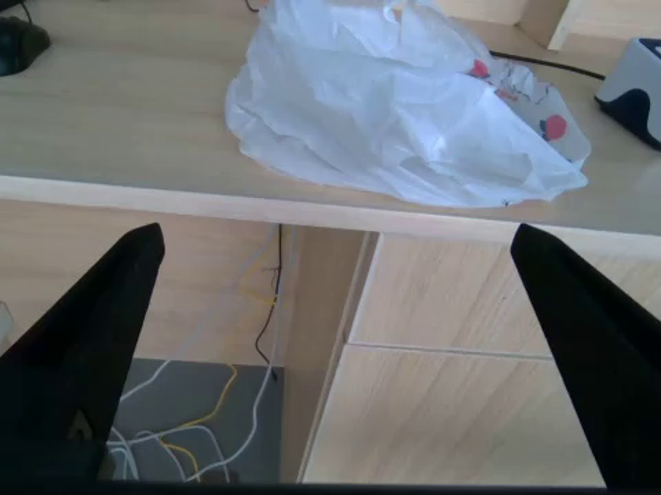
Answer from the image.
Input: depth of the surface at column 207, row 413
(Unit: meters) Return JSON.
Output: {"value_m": 1.108}
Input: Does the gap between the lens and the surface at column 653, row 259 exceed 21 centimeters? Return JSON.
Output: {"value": true}
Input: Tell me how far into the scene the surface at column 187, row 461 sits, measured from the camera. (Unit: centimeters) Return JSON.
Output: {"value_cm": 103.1}
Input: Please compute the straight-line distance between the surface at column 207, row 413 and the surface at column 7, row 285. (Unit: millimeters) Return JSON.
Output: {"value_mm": 545}
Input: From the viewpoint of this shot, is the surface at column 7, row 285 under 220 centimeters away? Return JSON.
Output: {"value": true}
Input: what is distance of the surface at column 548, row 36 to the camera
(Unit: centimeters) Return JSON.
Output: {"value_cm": 63.2}
